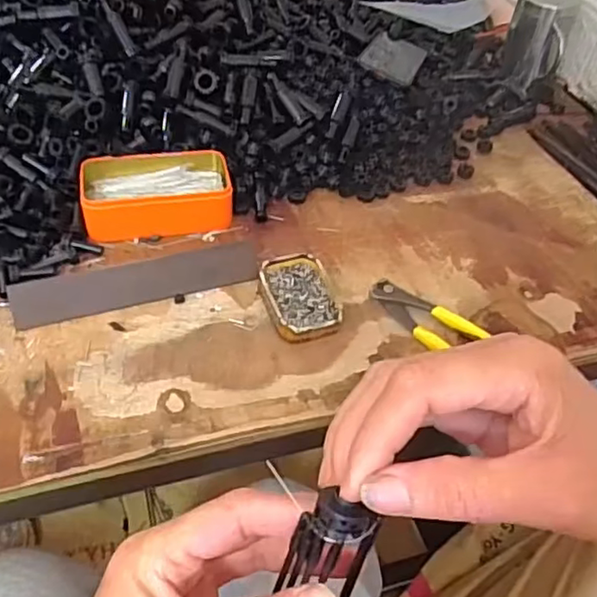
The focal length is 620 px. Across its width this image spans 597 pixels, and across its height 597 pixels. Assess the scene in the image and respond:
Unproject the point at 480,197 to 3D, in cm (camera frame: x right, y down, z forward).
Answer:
(20.1, -11.1, 68.6)

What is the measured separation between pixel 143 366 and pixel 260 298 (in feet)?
0.404

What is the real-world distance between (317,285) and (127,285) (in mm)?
172

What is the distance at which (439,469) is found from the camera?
0.684ft

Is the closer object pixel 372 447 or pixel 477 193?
pixel 372 447

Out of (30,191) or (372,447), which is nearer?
(372,447)

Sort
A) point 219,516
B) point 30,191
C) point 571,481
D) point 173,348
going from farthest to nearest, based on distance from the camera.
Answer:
point 30,191 > point 173,348 > point 219,516 > point 571,481

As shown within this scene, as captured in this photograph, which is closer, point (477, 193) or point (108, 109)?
point (108, 109)

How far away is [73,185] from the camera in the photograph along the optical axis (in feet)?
2.009

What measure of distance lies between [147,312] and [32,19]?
38.1 centimetres

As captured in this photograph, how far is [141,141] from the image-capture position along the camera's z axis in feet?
2.074

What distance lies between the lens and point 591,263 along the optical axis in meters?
0.627

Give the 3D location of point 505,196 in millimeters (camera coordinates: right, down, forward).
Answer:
(230, -114, 689)

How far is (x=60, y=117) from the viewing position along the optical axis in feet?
1.966

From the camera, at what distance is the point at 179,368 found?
0.517 m

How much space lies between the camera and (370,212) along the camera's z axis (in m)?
0.666

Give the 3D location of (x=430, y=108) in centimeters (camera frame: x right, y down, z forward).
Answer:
(16.0, -23.1, 75.0)

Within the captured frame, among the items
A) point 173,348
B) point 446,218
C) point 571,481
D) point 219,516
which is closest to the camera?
point 571,481

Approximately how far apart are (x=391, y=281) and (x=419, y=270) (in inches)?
1.36

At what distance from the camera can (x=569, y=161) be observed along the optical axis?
2.438 feet

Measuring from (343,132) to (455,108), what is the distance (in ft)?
0.596

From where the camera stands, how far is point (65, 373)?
0.502m

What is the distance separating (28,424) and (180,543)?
285 millimetres
